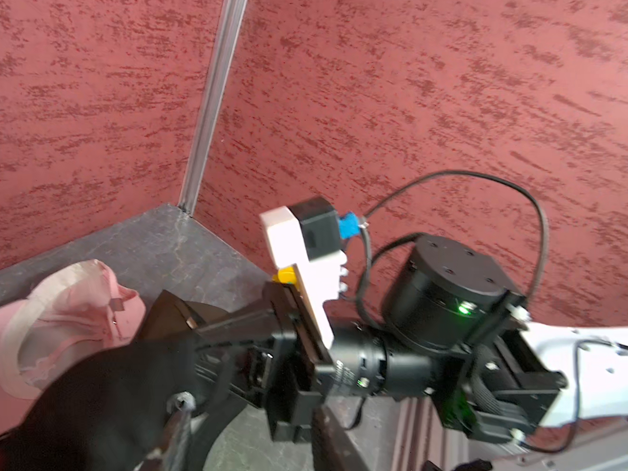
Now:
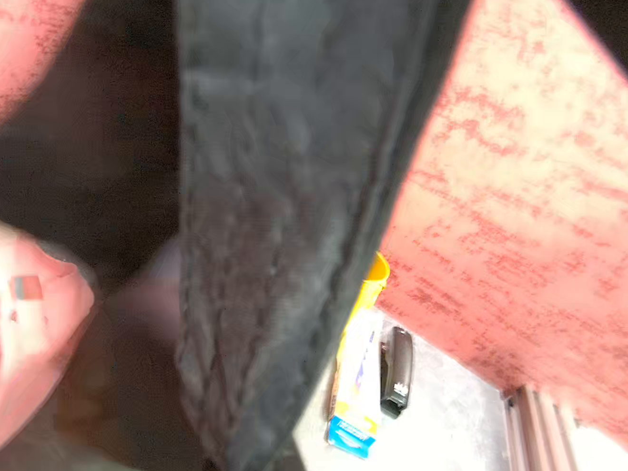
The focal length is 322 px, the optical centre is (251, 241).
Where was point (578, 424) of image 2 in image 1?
hidden
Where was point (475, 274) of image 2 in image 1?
hidden
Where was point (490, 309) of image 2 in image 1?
hidden
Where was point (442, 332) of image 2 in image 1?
hidden
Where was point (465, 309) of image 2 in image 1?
hidden
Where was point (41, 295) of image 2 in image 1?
[124, 309]
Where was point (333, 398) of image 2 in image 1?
hidden
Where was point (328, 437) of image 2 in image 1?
hidden
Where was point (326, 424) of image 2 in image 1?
hidden
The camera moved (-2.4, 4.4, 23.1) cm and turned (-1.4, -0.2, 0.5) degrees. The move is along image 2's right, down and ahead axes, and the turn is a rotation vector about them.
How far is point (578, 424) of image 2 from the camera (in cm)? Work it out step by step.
In image 1: hidden, so can't triangulate
Estimated depth ≈ 47.5 cm
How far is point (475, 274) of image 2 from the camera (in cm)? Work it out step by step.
In image 1: hidden, so can't triangulate
Estimated depth ≈ 48.6 cm
